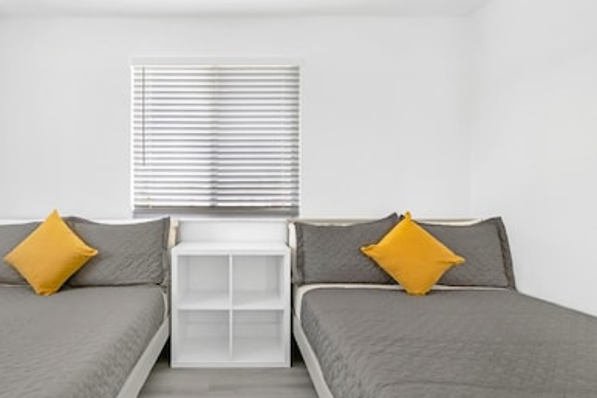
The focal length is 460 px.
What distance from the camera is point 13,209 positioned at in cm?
311

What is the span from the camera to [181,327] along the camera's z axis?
284cm

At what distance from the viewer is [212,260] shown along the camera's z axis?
320cm

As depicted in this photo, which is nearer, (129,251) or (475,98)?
(129,251)

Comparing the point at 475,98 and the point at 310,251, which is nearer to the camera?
the point at 310,251

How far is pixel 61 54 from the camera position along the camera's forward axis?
315cm

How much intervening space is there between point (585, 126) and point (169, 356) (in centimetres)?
264

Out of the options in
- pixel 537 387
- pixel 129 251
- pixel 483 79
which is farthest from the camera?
pixel 483 79

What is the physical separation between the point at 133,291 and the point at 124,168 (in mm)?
1072

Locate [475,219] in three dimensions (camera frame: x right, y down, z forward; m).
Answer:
(1.22, 0.14, 3.41)

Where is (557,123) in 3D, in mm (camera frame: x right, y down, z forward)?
(1353, -400, 2625)

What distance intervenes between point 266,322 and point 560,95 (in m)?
2.21

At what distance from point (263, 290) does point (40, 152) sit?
1.88 m

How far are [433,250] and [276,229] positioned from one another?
1.06 metres

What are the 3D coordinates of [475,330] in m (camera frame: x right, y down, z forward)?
(0.69, 0.52, 1.92)

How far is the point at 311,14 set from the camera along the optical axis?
130 inches

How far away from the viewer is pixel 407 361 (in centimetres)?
151

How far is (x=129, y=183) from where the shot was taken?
10.5 feet

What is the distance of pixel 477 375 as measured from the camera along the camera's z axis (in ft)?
4.66

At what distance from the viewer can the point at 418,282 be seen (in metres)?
2.64

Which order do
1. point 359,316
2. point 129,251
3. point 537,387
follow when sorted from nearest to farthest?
point 537,387 < point 359,316 < point 129,251

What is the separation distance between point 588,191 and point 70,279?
278 cm
